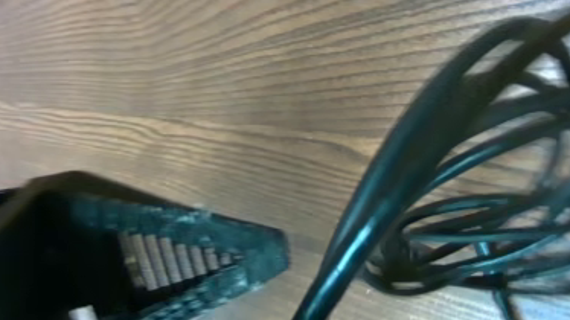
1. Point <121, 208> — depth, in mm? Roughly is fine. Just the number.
159
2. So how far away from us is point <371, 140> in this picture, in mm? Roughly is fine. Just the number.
297
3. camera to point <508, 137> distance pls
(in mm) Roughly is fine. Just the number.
245
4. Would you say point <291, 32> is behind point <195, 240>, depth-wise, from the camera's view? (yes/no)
Yes.
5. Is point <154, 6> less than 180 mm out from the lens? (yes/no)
No.
